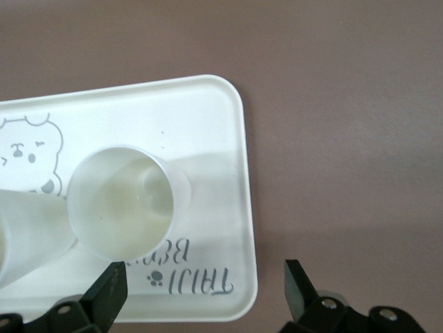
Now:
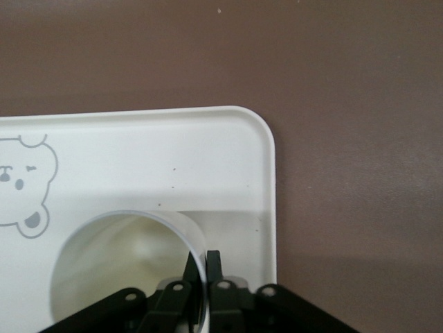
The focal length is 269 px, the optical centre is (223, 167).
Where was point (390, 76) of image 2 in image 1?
[334, 39]
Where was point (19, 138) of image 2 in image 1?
[25, 118]
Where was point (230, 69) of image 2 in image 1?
[201, 43]
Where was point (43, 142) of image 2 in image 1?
[47, 120]
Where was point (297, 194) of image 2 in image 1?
[264, 144]
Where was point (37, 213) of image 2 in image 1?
[50, 180]
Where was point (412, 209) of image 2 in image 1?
[355, 147]
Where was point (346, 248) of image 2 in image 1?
[305, 183]
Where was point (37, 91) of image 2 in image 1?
[35, 75]
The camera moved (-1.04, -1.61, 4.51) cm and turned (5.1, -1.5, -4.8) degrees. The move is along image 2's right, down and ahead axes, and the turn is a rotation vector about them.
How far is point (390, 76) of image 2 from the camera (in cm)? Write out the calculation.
Match in image 1: (334, 39)
Lens distortion: small
With the camera's turn undone = (334, 39) rotated by (-5.1, 1.5, 4.8) degrees = (347, 76)
Disparity in x = 347 - 390 = -43 px
Pixels from centre = 347 - 223 = 124 px
Depth = (focal length * move right - pixels from centre * move ahead) / disparity = (269 * (-1.04) - 124 * 4.51) / (-43) = (-279.76 - 559.24) / (-43) = -839 / (-43) = 19.5 cm
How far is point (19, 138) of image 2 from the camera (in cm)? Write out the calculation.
Match in image 1: (25, 118)
Lens distortion: small
With the camera's turn undone = (25, 118) rotated by (-5.1, 1.5, 4.8) degrees = (42, 128)
Disparity in x = 42 - 19 = 23 px
Pixels from centre = 42 - 223 = -181 px
Depth = (focal length * move right - pixels from centre * move ahead) / disparity = (269 * (-1.04) - (-181) * 4.51) / 23 = (-279.76 - (-816.31)) / 23 = 536.55 / 23 = 23.3 cm
